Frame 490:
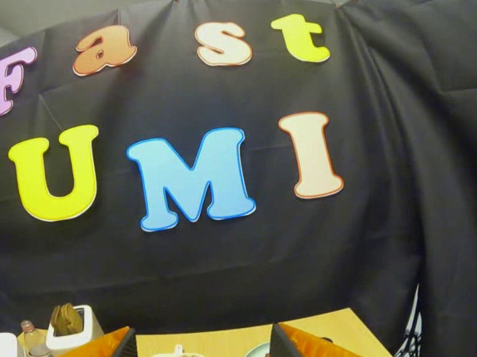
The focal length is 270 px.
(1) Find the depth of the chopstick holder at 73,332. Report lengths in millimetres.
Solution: 438
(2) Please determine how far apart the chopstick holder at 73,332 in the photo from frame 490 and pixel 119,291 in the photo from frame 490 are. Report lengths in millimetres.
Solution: 282
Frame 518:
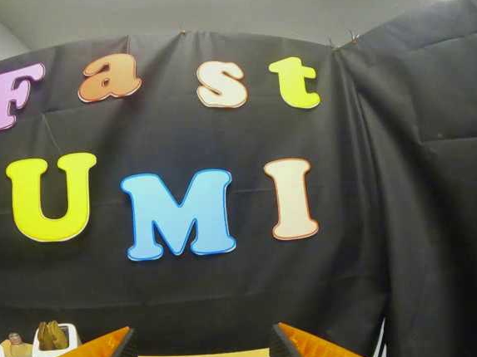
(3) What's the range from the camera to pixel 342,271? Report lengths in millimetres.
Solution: 903
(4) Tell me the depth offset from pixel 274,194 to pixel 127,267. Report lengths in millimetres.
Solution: -165
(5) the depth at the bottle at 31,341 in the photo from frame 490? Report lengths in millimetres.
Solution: 364
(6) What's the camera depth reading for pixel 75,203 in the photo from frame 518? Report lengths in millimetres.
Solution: 740
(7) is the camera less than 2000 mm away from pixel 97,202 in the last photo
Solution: yes
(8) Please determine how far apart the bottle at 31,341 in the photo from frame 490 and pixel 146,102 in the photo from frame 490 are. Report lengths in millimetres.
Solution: 825
